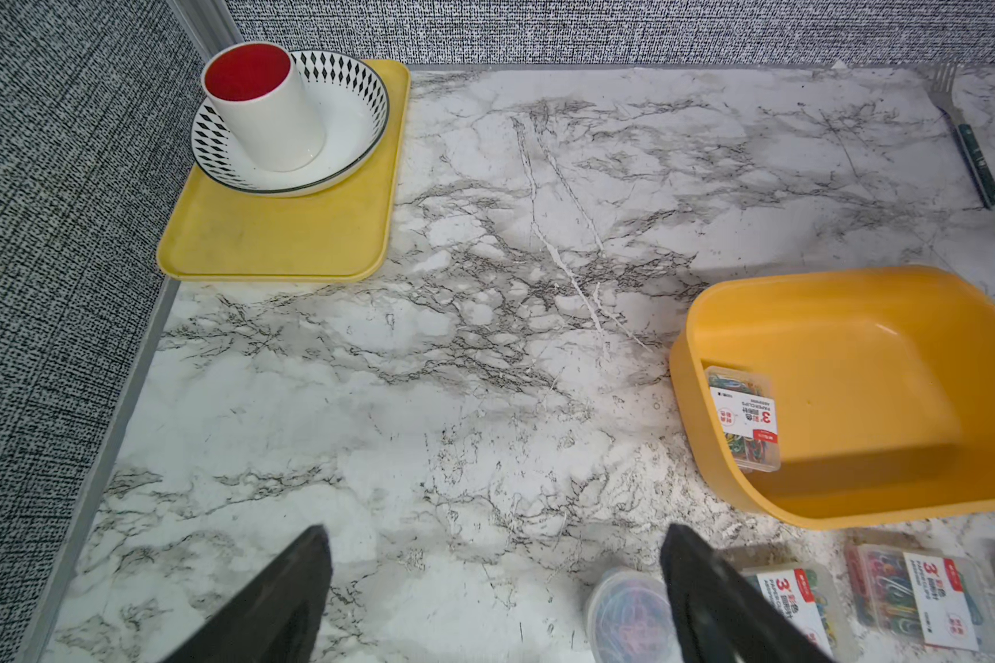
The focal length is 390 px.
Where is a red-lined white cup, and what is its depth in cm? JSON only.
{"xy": [253, 83], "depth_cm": 36.8}
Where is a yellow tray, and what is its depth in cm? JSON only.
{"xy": [233, 237], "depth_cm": 38.1}
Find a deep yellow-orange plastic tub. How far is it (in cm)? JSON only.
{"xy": [894, 359], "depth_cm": 33.5}
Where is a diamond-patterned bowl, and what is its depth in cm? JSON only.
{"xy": [345, 86], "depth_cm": 44.3}
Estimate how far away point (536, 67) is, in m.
0.491
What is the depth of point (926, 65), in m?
0.495
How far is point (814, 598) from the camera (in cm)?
25.1
